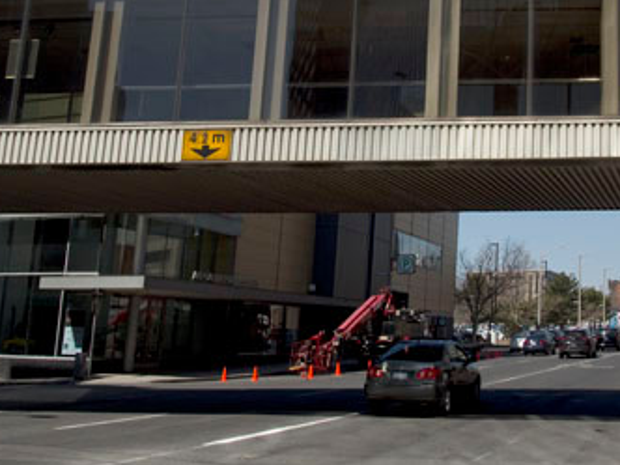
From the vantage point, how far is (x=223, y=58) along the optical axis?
1739cm

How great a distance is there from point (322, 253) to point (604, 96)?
3728 cm

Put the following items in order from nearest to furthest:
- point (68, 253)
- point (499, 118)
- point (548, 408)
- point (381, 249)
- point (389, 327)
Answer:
point (499, 118), point (548, 408), point (68, 253), point (389, 327), point (381, 249)

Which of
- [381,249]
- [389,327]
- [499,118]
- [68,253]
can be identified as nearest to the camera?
[499,118]

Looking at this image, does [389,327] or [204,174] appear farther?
[389,327]

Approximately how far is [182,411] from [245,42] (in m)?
8.33

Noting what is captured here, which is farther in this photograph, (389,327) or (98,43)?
(389,327)

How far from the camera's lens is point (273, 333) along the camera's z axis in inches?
1887

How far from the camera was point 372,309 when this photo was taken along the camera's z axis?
143ft

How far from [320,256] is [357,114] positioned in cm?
3621

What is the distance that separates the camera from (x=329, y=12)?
17264 millimetres

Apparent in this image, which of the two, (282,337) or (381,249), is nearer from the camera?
(282,337)

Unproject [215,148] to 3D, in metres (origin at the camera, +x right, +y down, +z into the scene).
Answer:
(-1.74, -1.55, 16.88)

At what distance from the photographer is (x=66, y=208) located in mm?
24226

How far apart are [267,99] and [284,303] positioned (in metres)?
30.1

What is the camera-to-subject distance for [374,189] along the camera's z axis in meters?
19.1

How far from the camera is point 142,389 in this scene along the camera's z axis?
28367 mm

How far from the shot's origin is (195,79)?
1742cm

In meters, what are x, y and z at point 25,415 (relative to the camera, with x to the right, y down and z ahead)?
(-5.92, 3.78, 19.39)

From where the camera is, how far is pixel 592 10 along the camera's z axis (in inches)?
647

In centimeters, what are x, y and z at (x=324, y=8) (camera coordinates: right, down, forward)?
(27, -426, 1721)

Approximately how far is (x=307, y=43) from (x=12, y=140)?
19.8ft

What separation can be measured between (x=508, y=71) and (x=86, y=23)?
27.5ft
